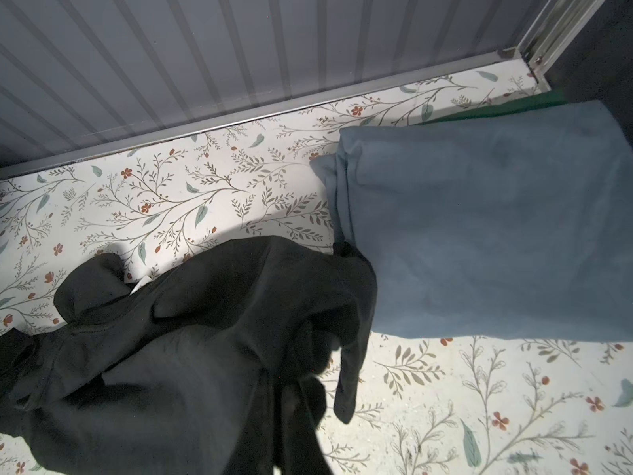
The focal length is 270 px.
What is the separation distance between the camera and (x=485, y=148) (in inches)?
11.66

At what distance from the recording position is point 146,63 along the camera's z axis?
1.083ft

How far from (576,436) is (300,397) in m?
0.33

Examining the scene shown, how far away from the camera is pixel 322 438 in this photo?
279 mm

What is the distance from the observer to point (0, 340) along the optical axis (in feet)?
0.98

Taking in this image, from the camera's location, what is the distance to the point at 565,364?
297 mm

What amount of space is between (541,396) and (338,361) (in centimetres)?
18.8

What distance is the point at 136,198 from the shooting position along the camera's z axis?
371mm

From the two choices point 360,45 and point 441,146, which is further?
point 360,45

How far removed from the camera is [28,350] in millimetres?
297

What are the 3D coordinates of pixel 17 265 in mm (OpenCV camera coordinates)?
(-453, 40, 343)

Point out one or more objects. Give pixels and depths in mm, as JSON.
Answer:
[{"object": "blue-grey t-shirt", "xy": [508, 230], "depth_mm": 275}]

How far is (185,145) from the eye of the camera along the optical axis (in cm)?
39.6

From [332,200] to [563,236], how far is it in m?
0.21

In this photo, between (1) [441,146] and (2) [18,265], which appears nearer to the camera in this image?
(1) [441,146]

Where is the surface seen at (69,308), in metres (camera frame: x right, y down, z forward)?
(-0.320, 0.087, 0.304)

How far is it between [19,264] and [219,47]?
1.386 feet

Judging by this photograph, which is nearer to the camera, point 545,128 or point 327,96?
point 545,128
